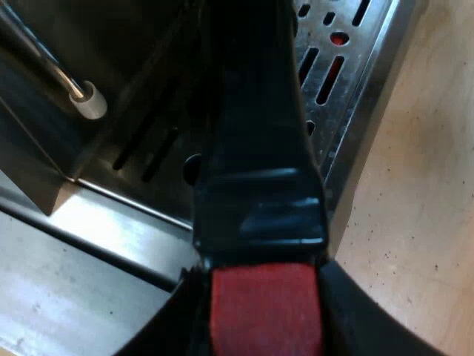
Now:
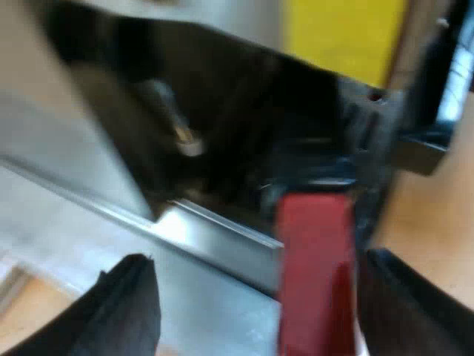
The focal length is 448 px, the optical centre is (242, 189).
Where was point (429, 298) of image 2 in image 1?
on the gripper
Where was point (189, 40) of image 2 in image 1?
out of view
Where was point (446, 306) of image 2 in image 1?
on the gripper
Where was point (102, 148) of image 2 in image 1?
out of view
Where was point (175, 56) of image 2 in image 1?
out of view
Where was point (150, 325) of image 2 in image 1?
on the gripper
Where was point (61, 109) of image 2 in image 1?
out of view
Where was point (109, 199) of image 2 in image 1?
out of view
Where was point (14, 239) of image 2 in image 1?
out of view
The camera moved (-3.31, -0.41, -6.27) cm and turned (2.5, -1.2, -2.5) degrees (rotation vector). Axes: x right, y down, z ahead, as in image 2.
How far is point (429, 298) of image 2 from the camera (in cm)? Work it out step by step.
In image 1: it moves with the camera, so can't triangulate
Depth by eye ≈ 8.9 cm
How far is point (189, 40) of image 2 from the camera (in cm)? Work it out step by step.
In image 1: out of view, so can't triangulate
Depth by eye ≈ 23.5 cm
